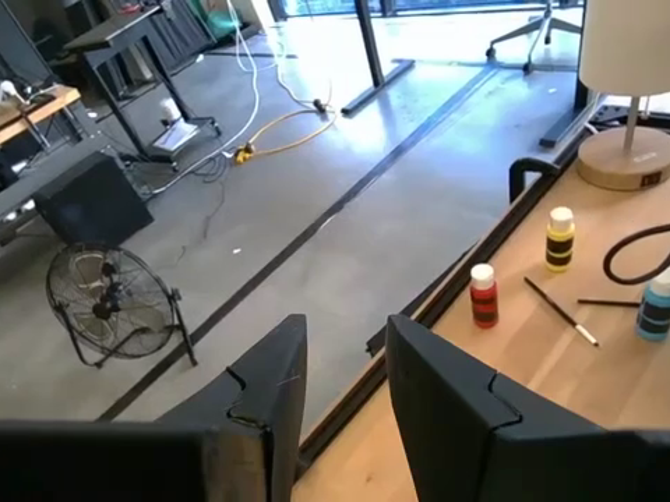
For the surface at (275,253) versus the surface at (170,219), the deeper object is the surface at (170,219).
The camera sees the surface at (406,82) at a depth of 3.2 m.
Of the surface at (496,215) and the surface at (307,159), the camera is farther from the surface at (307,159).
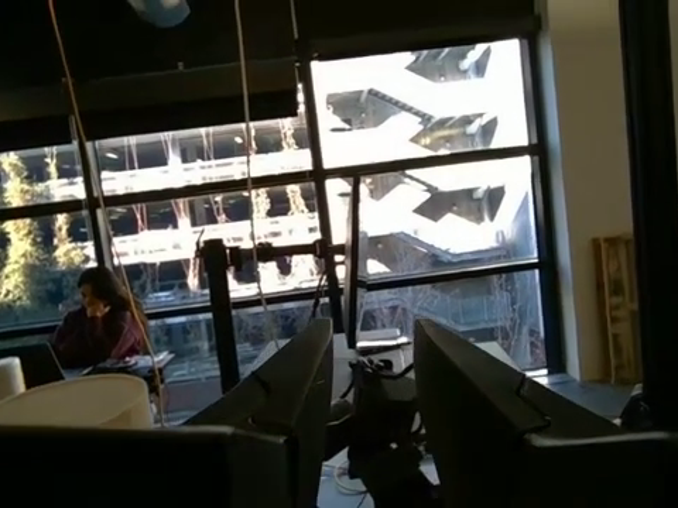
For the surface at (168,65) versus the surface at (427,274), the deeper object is the surface at (427,274).
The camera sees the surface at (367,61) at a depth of 3.3 m.
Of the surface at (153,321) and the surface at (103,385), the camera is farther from the surface at (153,321).
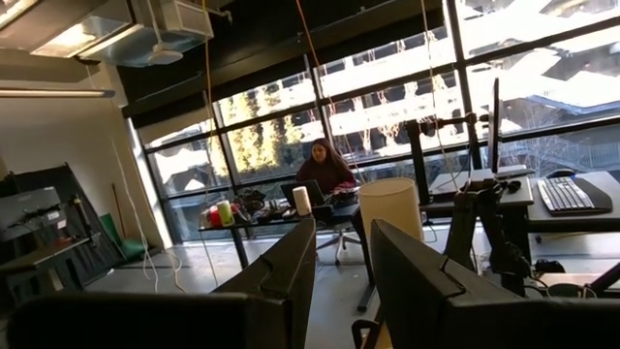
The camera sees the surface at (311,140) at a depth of 4.0 m.
